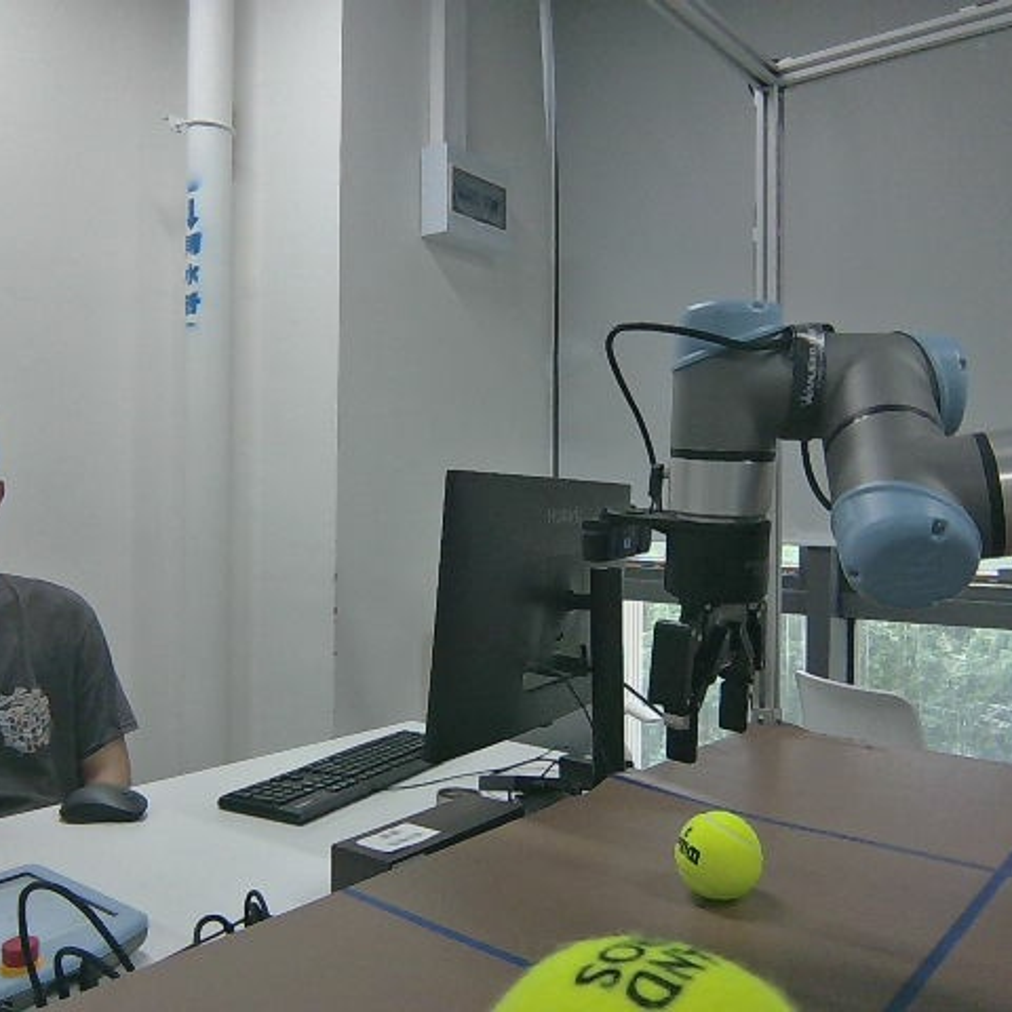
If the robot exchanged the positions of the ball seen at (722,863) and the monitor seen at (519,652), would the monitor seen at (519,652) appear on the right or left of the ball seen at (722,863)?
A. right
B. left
A.
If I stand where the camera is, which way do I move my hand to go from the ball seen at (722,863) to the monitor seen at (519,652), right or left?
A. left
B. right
A.
